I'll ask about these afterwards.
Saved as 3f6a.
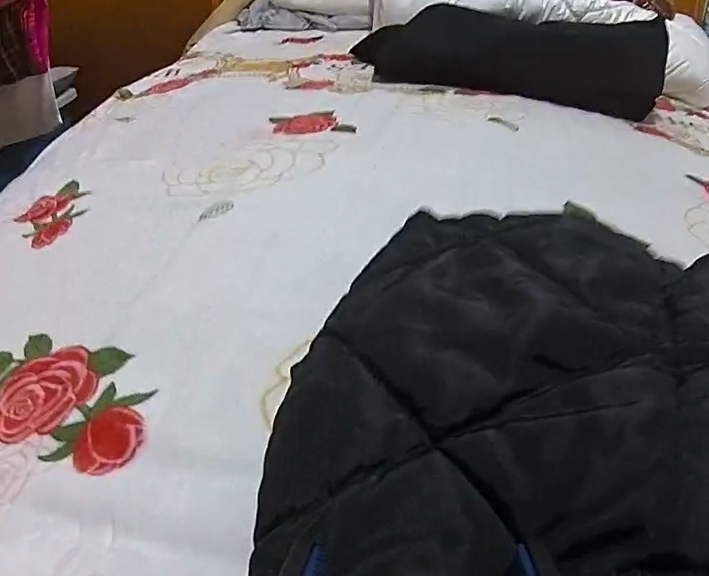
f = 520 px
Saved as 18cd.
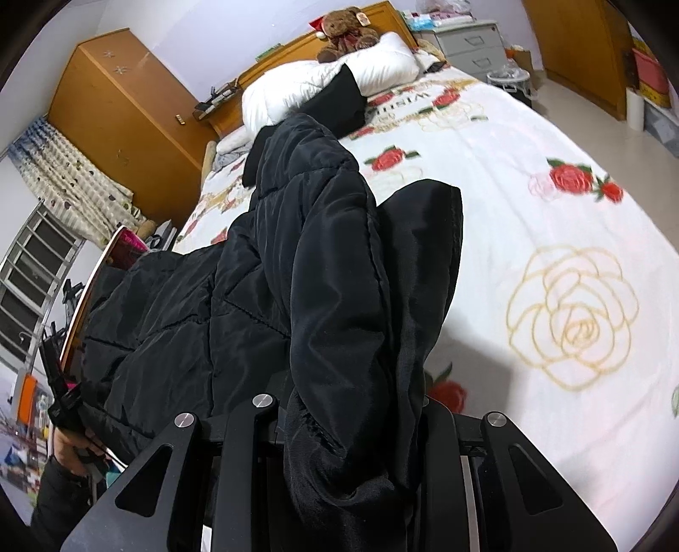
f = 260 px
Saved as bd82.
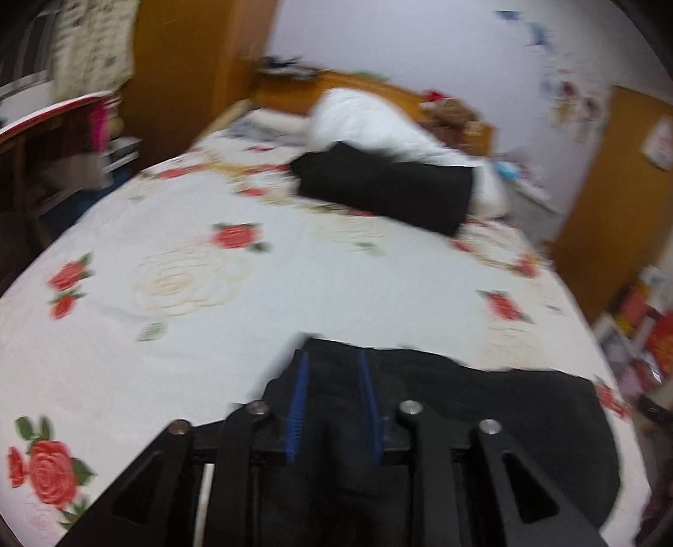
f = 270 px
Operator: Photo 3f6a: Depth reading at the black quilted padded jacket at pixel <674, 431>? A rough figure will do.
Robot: 11 centimetres.
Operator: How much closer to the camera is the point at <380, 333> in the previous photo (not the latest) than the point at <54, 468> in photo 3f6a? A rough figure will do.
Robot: 16 centimetres.
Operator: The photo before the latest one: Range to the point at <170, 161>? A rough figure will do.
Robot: 125 centimetres.
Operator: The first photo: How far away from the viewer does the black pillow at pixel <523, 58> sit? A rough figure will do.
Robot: 81 centimetres.
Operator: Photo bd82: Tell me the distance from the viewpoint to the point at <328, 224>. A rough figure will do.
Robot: 58 centimetres.
